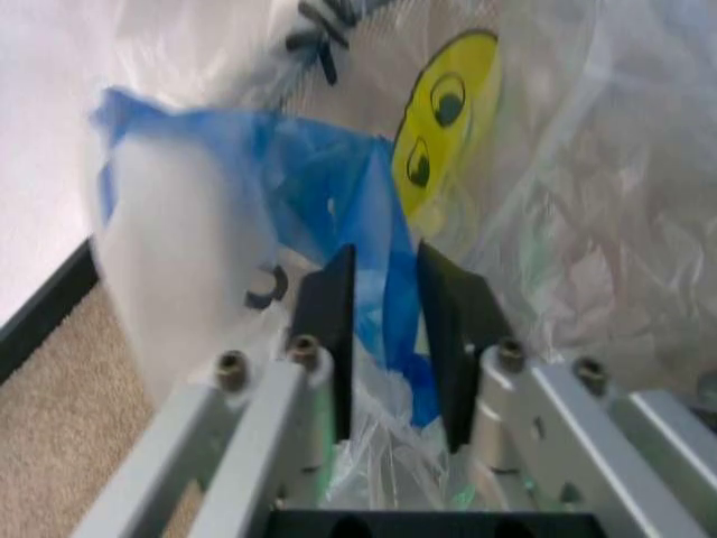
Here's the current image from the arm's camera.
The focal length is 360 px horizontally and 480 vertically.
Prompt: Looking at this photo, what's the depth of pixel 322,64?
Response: Relative to the camera, pixel 322,64 sits at a depth of 19.3 centimeters.

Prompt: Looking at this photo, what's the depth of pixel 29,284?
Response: Relative to the camera, pixel 29,284 sits at a depth of 43.3 centimeters.

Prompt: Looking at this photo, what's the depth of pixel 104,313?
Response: Relative to the camera, pixel 104,313 sits at a depth of 47.7 centimeters.

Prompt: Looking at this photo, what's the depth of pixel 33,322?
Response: Relative to the camera, pixel 33,322 sits at a depth of 45.9 centimeters.

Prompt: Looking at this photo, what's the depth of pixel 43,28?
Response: Relative to the camera, pixel 43,28 sits at a depth of 32.0 centimeters.

